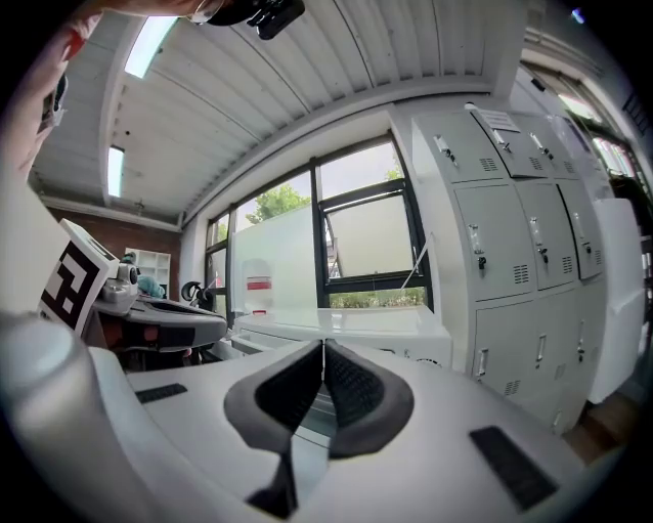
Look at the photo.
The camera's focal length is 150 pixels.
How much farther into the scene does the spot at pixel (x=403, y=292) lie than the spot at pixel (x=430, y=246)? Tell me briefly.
Something like 25.7 cm.
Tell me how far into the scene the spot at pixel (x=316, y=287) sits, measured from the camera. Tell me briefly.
Roughly 141.7 cm from the viewpoint.
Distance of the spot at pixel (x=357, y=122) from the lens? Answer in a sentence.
It's about 119.9 cm away.
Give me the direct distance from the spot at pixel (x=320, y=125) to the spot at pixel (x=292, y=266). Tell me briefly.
Around 154.8 cm, point to point.
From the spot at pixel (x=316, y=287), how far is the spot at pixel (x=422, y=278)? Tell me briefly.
~89.5 cm
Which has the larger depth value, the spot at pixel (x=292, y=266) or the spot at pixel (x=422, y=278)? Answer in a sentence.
The spot at pixel (x=292, y=266) is further away.
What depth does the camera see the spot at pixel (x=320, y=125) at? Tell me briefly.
About 131.1 cm.
